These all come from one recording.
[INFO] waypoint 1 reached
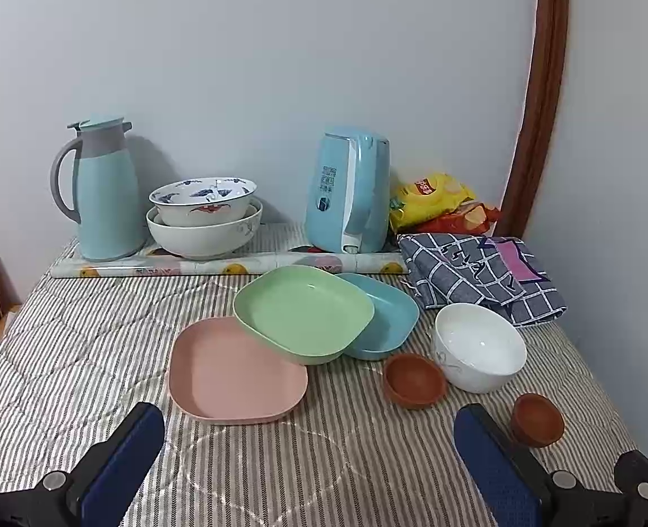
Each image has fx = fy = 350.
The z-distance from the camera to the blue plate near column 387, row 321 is four hundred fifty-seven millimetres.
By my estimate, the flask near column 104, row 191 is four hundred seventy-six millimetres from the camera.
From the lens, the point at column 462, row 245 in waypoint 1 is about five hundred fifty millimetres away.
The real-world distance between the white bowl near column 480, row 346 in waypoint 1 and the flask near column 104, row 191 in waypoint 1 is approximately six hundred two millimetres.
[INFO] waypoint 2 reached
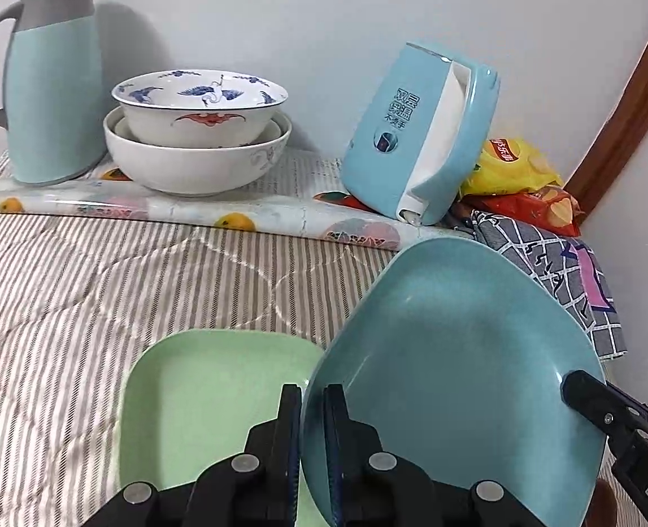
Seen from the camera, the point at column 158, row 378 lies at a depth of one hundred ninety-one millimetres.
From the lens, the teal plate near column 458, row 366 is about one hundred forty-three millimetres away.
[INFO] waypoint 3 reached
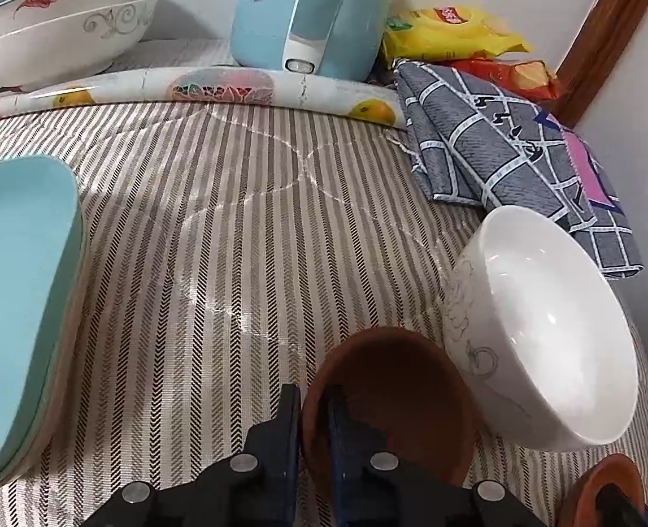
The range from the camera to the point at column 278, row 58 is two hundred sixty-three millimetres.
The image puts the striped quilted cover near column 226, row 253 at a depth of one hundred sixty-seven millimetres.
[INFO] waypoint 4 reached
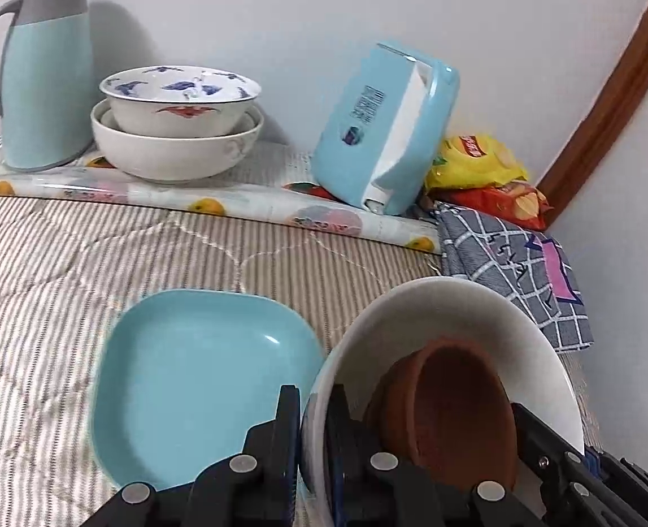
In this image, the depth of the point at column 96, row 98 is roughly three hundred forty-three millimetres.
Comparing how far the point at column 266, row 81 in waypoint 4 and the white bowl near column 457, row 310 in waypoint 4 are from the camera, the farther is the point at column 266, row 81 in waypoint 4.
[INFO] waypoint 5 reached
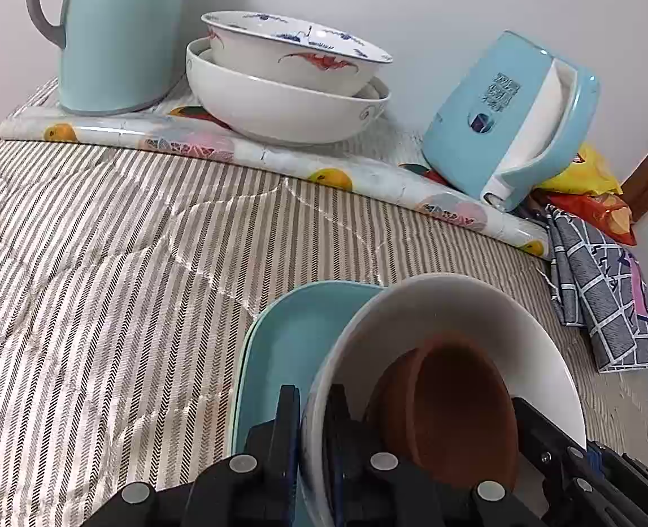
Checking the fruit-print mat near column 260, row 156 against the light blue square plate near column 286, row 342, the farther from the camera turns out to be the fruit-print mat.
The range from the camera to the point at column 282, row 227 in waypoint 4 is three hundred sixty-nine millimetres.
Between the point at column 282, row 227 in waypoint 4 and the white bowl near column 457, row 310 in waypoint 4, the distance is two hundred sixty-one millimetres.
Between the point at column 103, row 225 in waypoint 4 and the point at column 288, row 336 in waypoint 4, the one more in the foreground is the point at column 288, row 336 in waypoint 4.
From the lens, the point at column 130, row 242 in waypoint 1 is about five hundred forty-two millimetres away.
